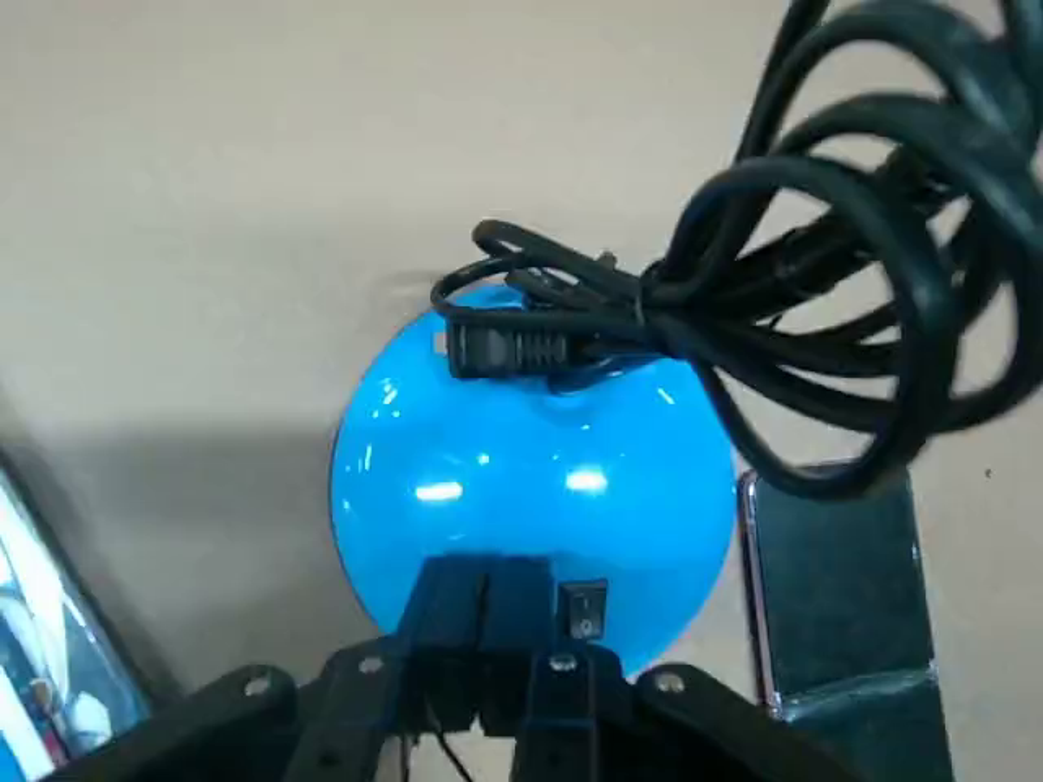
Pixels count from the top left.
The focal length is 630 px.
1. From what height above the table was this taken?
211 mm
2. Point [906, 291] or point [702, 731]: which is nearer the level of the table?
Point [702, 731]
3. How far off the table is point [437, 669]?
95 mm
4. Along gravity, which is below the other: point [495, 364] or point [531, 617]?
Point [495, 364]
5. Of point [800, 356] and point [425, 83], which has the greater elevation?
Point [800, 356]
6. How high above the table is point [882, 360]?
147 mm
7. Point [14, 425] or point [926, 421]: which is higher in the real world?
Point [926, 421]
